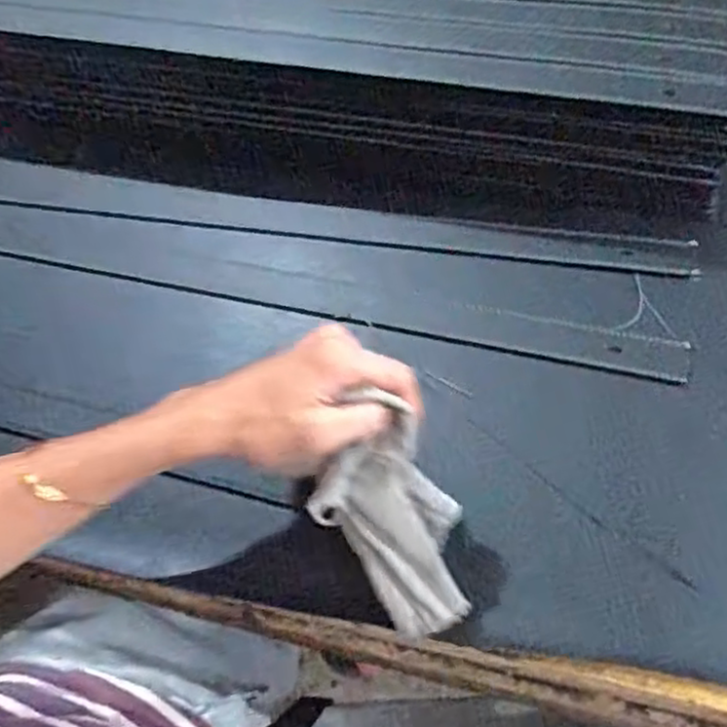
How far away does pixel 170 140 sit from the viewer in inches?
26.41

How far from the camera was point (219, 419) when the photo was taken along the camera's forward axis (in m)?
0.39

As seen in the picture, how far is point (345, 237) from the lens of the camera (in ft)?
1.92

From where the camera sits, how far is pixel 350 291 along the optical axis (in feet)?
1.82

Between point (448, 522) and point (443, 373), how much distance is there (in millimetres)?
109

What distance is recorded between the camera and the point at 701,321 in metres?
0.48

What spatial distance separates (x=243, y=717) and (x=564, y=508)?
26.8 centimetres

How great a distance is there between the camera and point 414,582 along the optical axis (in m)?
0.42

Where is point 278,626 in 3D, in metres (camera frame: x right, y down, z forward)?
(-0.050, 0.173, 0.487)

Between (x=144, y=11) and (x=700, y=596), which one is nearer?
(x=700, y=596)

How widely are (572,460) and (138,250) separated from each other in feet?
1.27

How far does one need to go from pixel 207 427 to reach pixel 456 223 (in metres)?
0.28

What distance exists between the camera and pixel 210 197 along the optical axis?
0.64 m

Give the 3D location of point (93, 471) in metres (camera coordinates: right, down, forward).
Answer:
(-0.136, 0.056, 0.403)

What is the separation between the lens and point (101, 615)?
55.5 cm

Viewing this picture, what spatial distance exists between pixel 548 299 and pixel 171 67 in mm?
368

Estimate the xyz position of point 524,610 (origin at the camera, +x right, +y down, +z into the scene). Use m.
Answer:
(0.096, 0.142, 0.403)

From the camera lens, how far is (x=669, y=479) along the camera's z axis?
16.92 inches

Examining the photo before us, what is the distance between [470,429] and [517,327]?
0.288 ft
